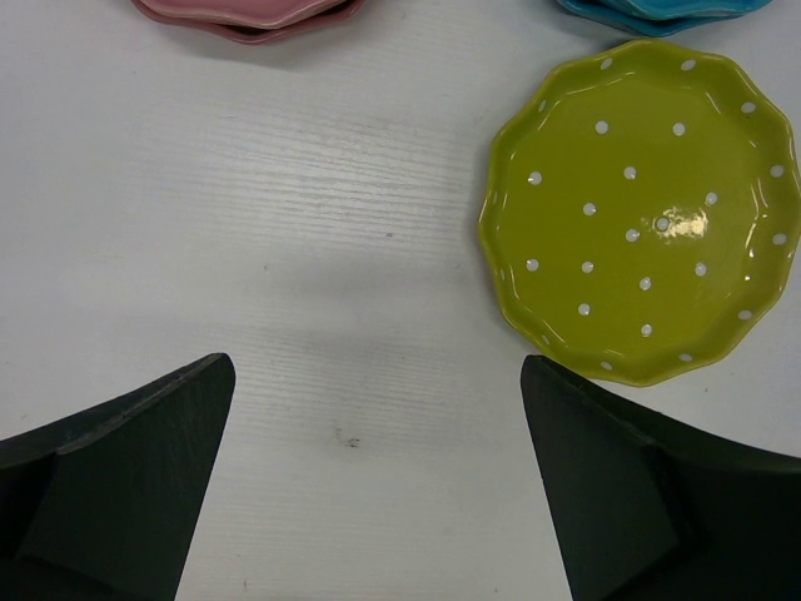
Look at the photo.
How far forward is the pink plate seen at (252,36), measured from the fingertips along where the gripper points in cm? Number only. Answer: 18
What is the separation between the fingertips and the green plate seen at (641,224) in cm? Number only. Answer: 22
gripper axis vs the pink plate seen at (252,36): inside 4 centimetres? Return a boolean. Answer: false
